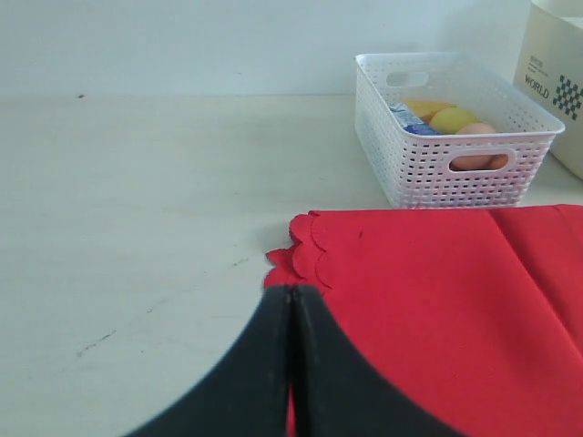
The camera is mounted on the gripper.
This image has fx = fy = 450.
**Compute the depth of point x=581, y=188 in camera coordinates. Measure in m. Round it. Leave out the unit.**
0.47

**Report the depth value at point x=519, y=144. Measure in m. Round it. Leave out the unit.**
0.39

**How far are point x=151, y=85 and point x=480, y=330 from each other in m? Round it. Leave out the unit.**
0.53

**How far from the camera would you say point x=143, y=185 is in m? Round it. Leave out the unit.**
0.47

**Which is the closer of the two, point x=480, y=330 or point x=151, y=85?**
point x=480, y=330

